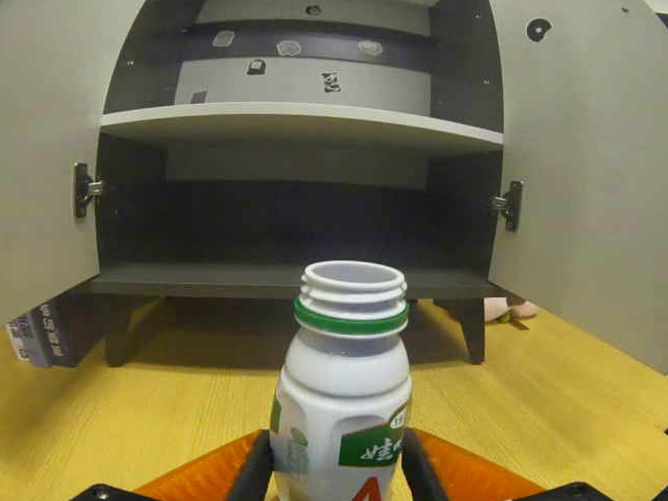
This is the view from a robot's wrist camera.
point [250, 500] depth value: 3.3 in
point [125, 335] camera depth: 13.9 in
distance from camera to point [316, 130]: 14.3 in
